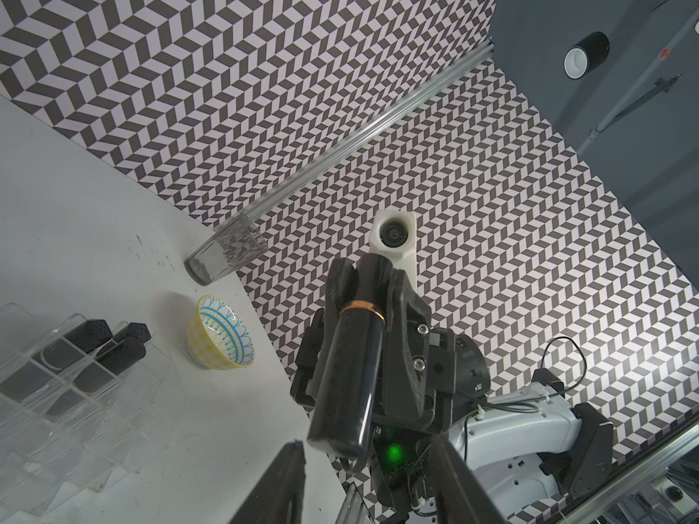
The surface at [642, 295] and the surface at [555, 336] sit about 23 centimeters from each other.
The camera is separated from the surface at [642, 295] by 68 centimeters.
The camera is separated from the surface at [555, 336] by 69 centimeters.
